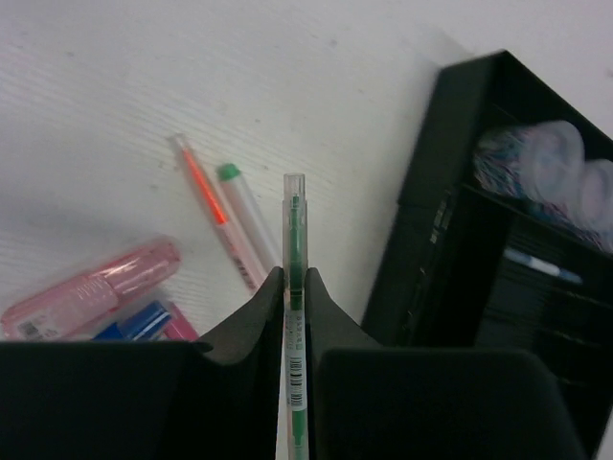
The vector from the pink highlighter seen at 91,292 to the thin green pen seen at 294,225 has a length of 11.0 centimeters.
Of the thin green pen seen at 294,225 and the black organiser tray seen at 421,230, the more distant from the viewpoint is the black organiser tray.
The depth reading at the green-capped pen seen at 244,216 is 22.2 centimeters.
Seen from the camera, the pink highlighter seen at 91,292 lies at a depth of 18.4 centimeters.
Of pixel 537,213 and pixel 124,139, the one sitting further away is pixel 537,213.
